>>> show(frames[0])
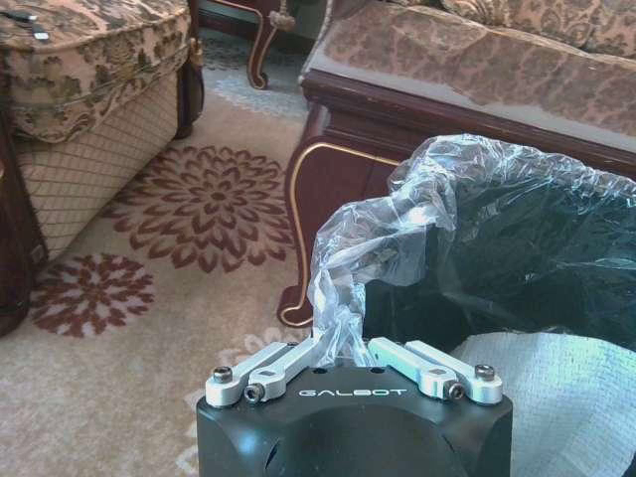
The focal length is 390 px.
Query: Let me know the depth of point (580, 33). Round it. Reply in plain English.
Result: 181cm.
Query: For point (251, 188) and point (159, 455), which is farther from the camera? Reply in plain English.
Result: The more distant is point (251, 188).
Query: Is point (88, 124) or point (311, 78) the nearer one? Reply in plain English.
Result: Point (311, 78) is closest.
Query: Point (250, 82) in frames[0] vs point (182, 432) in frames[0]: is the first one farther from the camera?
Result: Yes.
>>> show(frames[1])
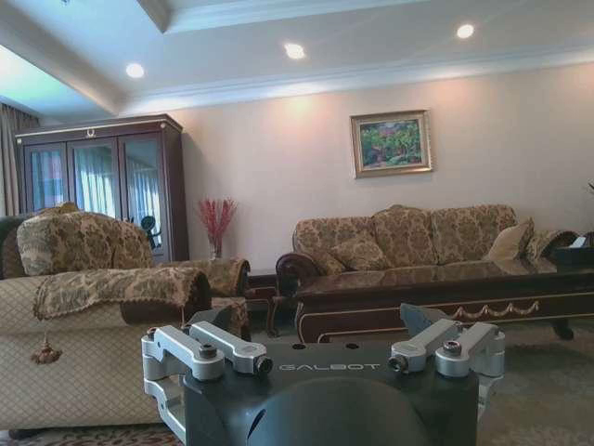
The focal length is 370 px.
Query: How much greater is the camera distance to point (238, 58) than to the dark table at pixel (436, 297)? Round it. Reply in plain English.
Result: Depth difference is 171cm.
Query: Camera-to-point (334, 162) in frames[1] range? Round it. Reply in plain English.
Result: Approximately 364cm.
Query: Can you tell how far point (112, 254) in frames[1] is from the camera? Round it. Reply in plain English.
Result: 189cm or so.
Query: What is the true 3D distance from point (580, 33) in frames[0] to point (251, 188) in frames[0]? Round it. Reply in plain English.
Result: Approximately 179cm.
